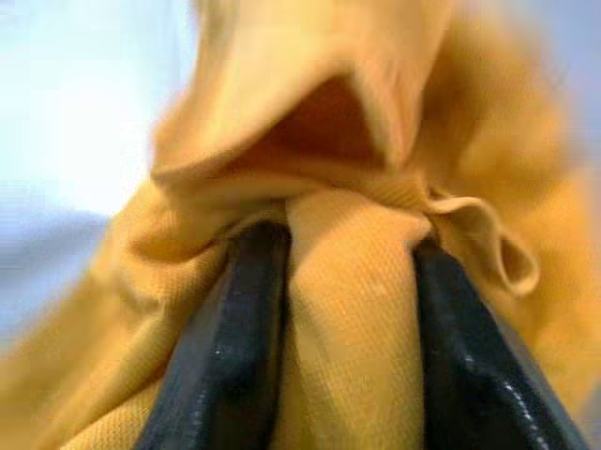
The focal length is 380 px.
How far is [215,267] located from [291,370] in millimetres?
30

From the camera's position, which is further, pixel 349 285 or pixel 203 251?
pixel 203 251

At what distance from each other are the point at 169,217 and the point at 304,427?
2.11 inches

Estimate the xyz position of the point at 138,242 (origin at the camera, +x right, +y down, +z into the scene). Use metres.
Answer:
(-0.037, 0.005, 0.088)

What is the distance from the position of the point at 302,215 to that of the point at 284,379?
32mm

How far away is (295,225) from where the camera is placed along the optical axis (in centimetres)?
7.8

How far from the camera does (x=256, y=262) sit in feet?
0.236

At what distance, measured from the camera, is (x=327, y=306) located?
0.063m

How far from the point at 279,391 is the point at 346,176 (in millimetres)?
44

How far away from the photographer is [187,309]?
0.256 feet

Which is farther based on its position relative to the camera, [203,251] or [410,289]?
[203,251]

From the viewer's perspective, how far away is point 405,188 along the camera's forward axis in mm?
79

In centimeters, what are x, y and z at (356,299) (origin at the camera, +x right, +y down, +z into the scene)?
(0.9, 1.3, 6.2)

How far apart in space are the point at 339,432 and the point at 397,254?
0.099ft

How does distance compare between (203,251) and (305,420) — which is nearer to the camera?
(305,420)

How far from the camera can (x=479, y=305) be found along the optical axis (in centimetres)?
6.1

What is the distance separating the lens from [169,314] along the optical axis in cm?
7.7

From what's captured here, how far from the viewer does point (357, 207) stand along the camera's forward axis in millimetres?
75

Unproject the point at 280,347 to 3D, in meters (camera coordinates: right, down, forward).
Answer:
(-0.003, 0.021, 0.062)

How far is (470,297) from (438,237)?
21 millimetres

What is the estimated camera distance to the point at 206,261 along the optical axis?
8.4cm
